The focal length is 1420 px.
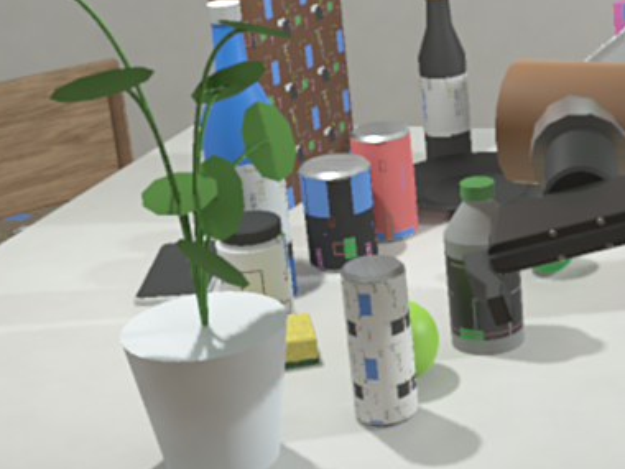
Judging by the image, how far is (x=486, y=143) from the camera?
1.866 metres

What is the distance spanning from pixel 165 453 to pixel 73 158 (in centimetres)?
175.8

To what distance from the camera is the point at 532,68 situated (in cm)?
113.3

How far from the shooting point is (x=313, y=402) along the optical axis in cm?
122.7

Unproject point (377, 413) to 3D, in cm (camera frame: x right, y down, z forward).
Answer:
(5.3, 14.6, 116.3)

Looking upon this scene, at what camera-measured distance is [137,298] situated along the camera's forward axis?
4.826ft

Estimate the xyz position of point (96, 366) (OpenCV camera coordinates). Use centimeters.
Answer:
(-19.9, 12.2, 134.7)

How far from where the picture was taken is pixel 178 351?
1075 mm

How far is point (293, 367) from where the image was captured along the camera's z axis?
50.88 inches

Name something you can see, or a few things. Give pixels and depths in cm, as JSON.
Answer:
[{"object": "can", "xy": [379, 339], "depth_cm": 113.8}, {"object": "bottle", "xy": [443, 78], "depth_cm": 175.1}]

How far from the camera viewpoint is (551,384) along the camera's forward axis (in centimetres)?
120.5

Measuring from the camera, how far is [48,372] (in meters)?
1.345
